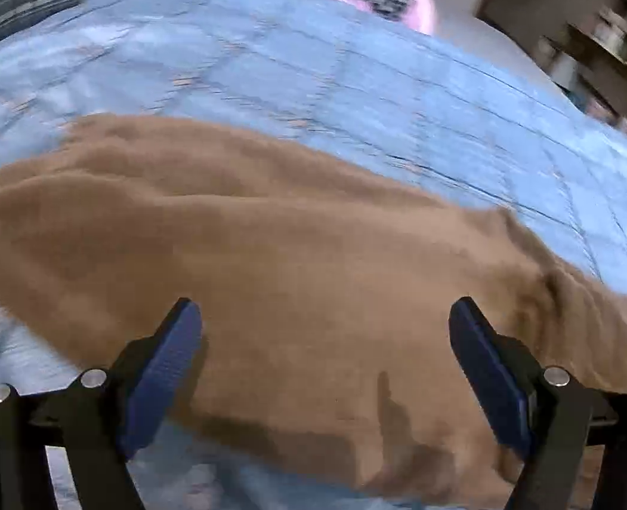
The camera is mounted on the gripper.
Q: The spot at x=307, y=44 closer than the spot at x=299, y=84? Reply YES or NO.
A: NO
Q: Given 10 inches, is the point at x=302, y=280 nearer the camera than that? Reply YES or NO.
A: YES
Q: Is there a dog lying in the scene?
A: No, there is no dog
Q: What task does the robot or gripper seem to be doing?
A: It seems to be handling or arranging a piece of fabric on a bed.
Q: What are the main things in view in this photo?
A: Brown cloth, blue quilted cover, two gripper fingers
